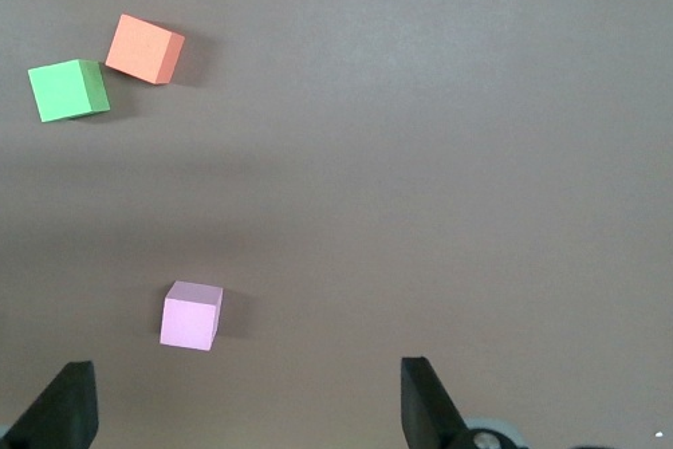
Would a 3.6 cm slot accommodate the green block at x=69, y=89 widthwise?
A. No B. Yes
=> A
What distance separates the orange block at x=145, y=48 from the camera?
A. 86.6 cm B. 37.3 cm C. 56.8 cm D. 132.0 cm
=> C
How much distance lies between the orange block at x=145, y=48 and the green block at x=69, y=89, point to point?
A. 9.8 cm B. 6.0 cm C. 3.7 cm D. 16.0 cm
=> A
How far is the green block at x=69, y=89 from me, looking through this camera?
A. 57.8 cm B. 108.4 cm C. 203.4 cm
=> A
